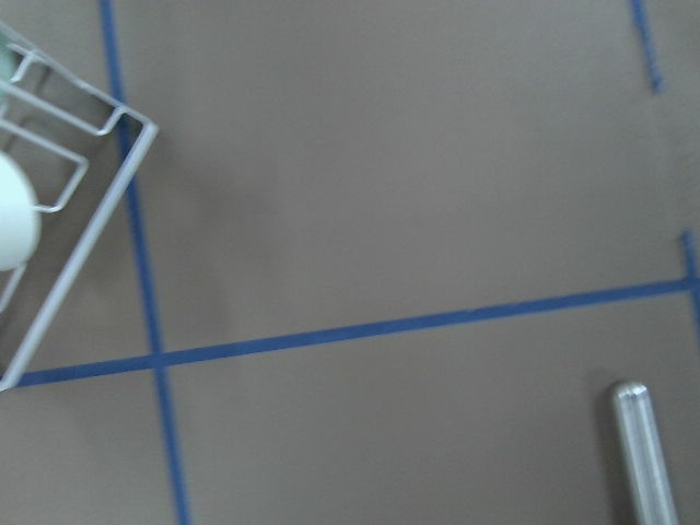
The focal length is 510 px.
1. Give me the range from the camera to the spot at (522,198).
36.3 cm
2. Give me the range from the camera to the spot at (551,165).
36.3 cm
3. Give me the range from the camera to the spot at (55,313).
37.0 cm
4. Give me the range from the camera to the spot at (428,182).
36.5 cm
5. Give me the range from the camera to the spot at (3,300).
36.9 cm
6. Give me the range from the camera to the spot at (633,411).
35.6 cm
